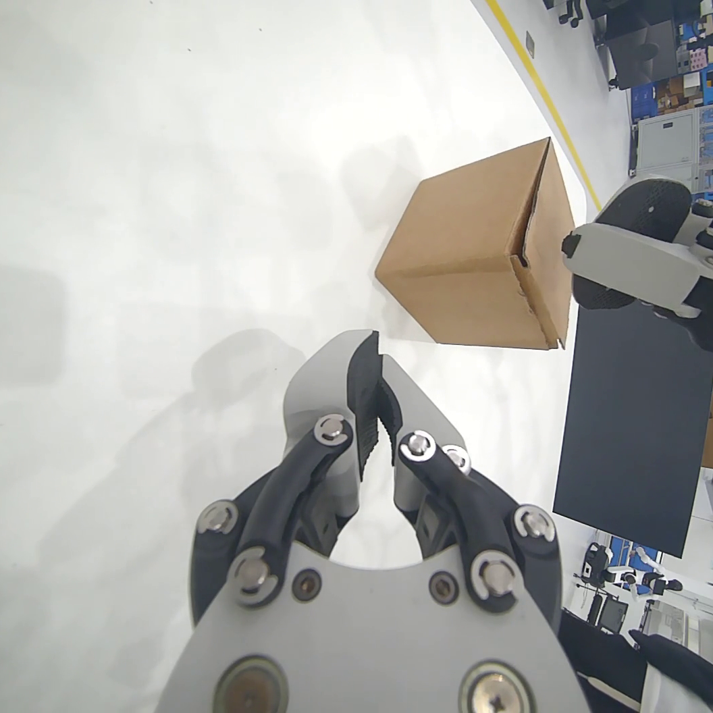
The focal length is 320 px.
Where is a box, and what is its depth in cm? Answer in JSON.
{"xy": [470, 260], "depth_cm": 14.7}
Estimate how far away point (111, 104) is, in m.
0.096
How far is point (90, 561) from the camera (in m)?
0.102
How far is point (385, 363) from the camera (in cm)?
11.5
